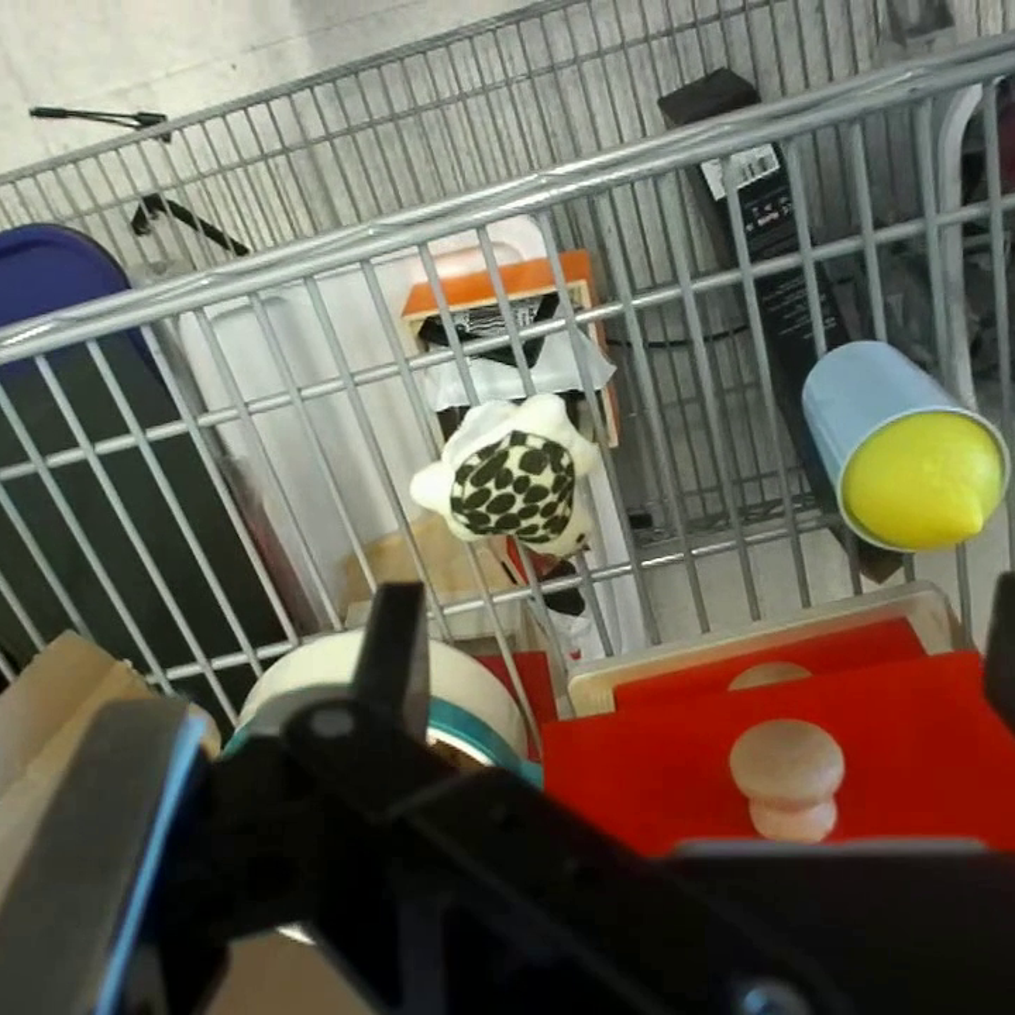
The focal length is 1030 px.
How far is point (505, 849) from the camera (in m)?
0.09
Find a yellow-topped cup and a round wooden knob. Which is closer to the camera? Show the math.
Yellow-topped cup: at (912, 448), depth ≈ 29.2 cm
Round wooden knob: at (787, 763), depth ≈ 22.2 cm
Depths: 22.2 < 29.2
Closer to the camera: round wooden knob
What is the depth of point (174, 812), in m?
0.10
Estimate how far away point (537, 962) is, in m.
0.08
